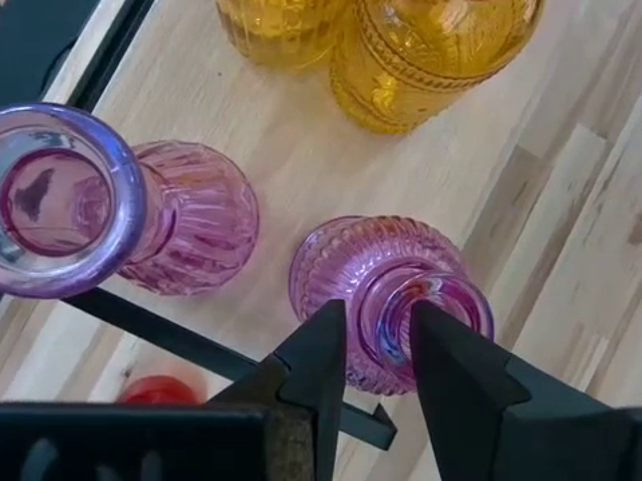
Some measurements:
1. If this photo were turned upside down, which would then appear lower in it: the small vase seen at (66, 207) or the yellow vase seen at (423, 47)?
the yellow vase
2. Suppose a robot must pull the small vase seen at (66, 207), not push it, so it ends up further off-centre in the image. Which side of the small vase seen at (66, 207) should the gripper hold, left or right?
left
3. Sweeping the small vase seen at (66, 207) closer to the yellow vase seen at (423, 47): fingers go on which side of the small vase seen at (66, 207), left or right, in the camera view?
left
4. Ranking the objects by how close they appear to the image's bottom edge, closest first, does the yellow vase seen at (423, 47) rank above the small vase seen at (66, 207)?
no
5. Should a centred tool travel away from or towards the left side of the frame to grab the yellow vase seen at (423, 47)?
away from
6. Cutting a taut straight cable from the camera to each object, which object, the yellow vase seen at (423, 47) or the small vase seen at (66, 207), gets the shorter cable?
the small vase
